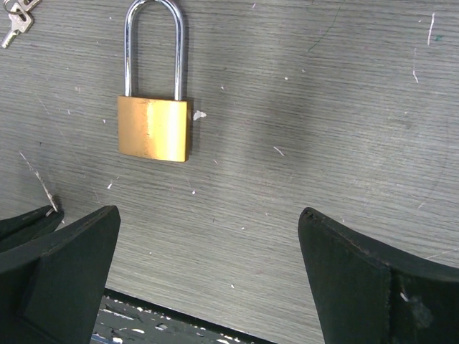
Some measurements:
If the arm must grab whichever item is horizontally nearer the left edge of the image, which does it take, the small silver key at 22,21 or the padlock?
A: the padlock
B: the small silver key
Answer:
B
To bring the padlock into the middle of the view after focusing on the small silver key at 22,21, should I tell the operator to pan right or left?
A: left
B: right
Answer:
B
